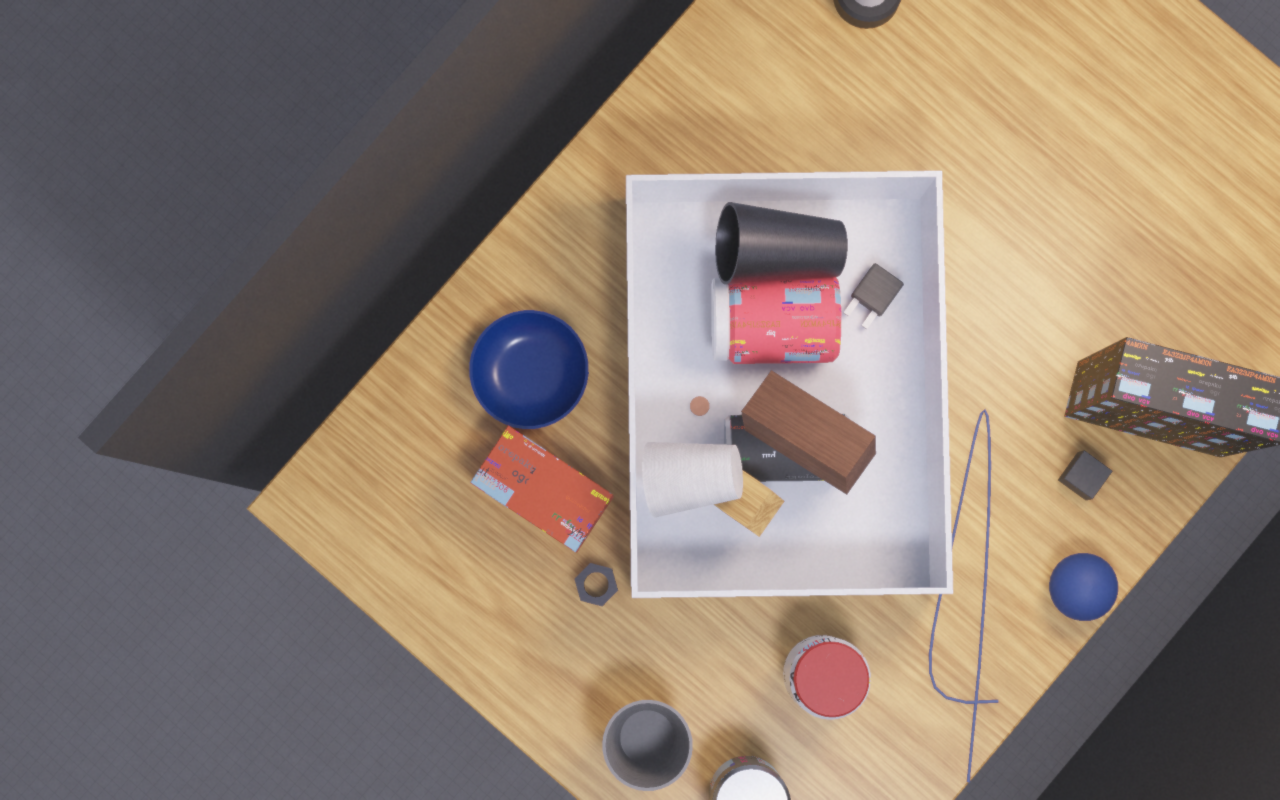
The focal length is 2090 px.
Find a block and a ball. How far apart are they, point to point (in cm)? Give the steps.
Block: pixel (809, 432), depth: about 195.2 cm
Ball: pixel (1083, 587), depth: about 200.3 cm
Gap in the image plane: about 30.6 cm
Depth gap = 200.3 - 195.2 = 5.1 cm
Distance = sqrt(gap in the image plane^2 + depth gap^2) = sqrt(30.6^2 + 5.1^2) = 31.0 cm
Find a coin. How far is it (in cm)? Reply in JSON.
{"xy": [699, 406], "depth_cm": 208.0}
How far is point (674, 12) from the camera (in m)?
2.44
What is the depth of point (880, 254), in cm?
209.5
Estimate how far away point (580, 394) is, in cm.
205.7
